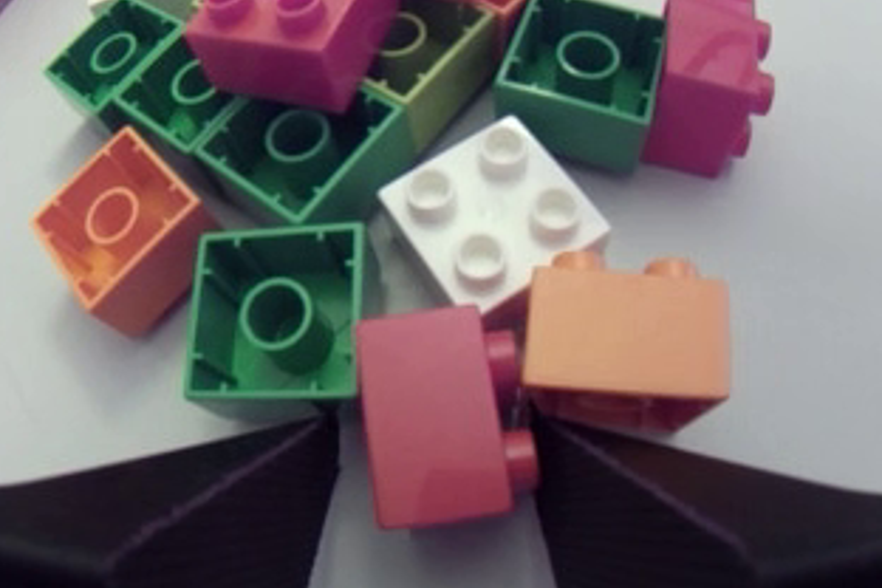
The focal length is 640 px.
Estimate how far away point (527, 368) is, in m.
0.095
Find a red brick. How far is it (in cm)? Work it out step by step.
Position in the image: (422, 377)
Edge pixels: (432, 313), (460, 517)
Size in pixels = √((460 - 432)² + (517 - 313)²) = 206 px
Real size ≈ 3.2 cm
Depth = focal length × real size / size in pixels = 640 × 3.2 / 206 = 9.9 cm
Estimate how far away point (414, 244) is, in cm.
11.5
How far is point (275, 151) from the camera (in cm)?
12.6
